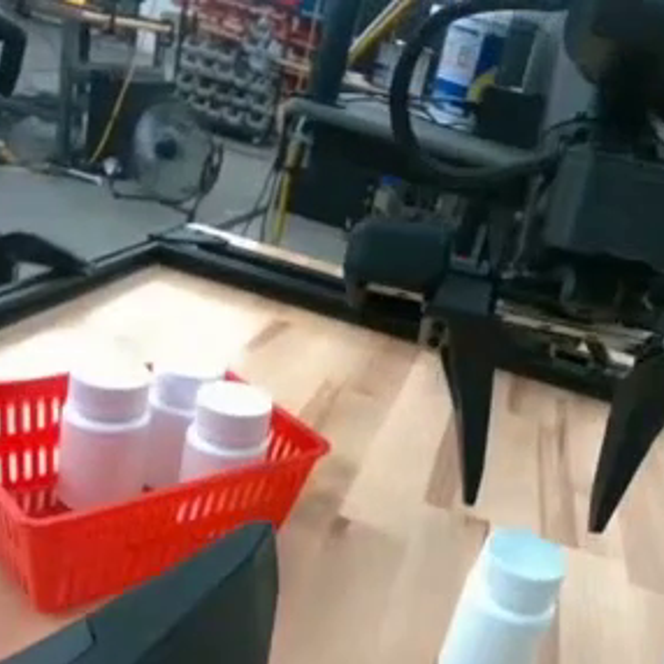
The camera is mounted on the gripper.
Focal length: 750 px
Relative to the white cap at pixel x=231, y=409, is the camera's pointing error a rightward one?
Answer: yes
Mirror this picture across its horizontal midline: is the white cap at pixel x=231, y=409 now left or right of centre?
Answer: left
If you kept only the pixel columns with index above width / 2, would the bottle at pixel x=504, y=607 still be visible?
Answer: yes
